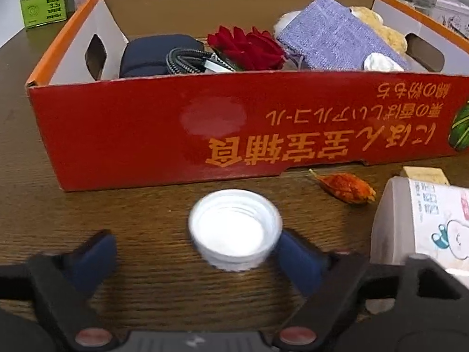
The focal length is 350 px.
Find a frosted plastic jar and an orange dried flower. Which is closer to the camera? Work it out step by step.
Frosted plastic jar: pixel (456, 234), depth ≈ 11.0 cm
Orange dried flower: pixel (345, 187), depth ≈ 18.2 cm
Comparison: 11.0 < 18.2
Closer: frosted plastic jar
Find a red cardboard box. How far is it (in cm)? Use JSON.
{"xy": [130, 126], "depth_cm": 17.0}
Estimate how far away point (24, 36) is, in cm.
46.1
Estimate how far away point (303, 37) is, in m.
0.239
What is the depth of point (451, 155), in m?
0.214
